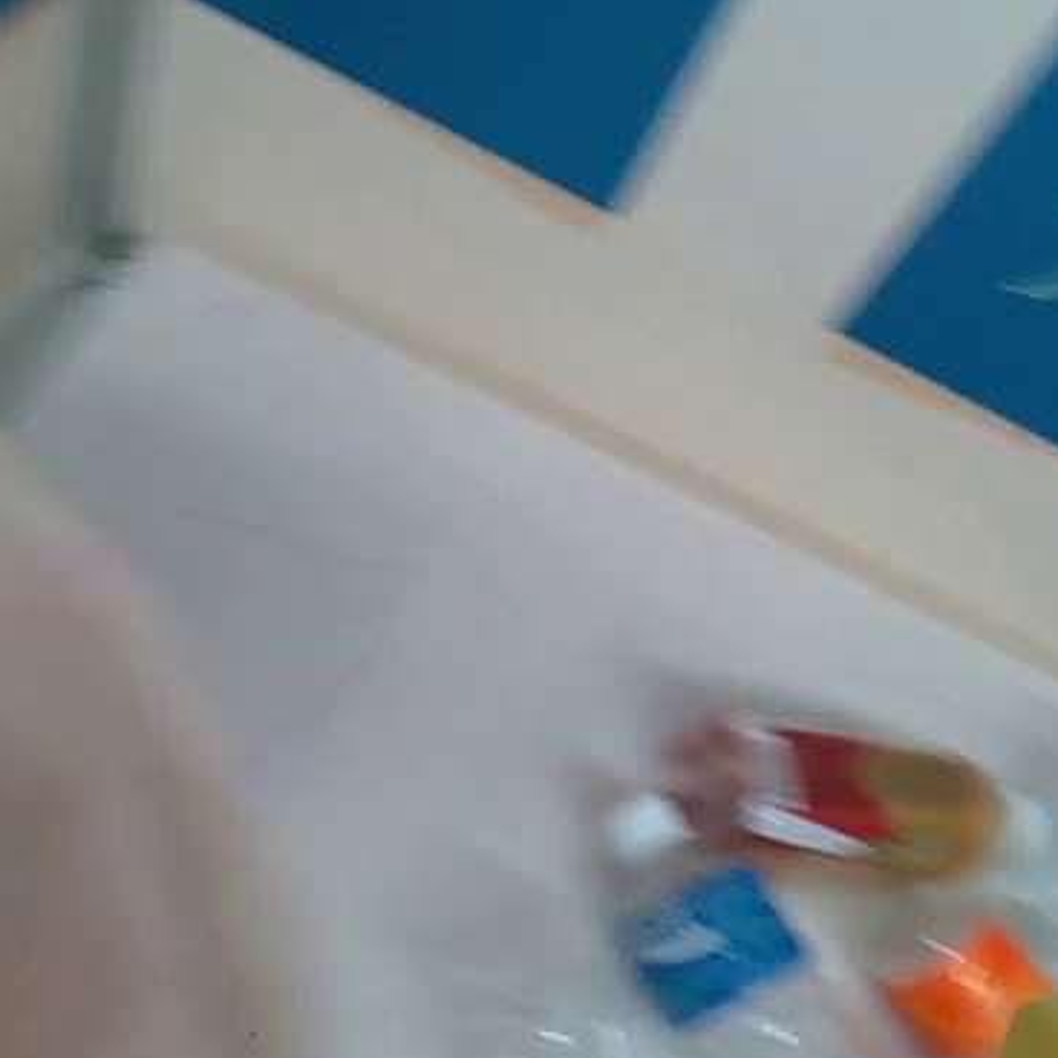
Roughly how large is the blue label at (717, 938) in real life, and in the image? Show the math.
True span ≈ 5.7 cm
Edges: (645, 979), (773, 908)
Apparent span = √((773 - 645)² + (979 - 908)²) = 146 px
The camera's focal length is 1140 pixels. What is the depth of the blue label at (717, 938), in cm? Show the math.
Distance = focal length × true span / apparent span = 1140 × 5.7 / 146 = 44.5 cm
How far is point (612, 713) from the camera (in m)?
0.553
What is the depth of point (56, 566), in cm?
16.1
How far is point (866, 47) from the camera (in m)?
0.479
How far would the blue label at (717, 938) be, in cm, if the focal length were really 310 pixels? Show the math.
Distance = focal length × true span / apparent span = 310 × 5.7 / 146 = 12.1 cm
